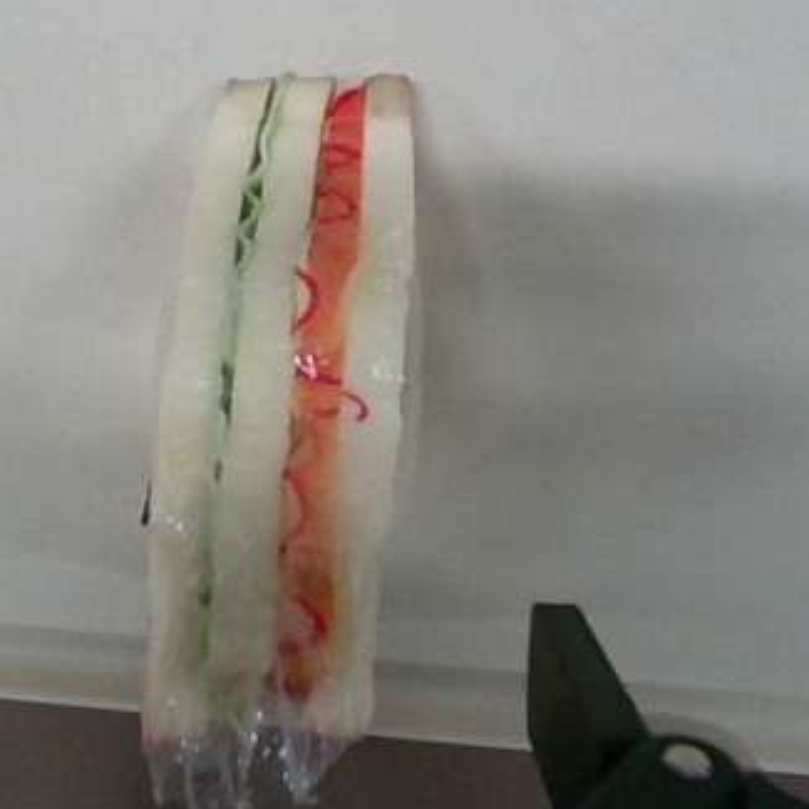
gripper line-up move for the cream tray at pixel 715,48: 4.2 in right, then 4.0 in up.
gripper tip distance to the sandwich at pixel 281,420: 1.5 in.
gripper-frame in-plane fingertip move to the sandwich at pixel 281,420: 0.2 in right, then 1.0 in up.
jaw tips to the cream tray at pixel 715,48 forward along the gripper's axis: 3.3 in.
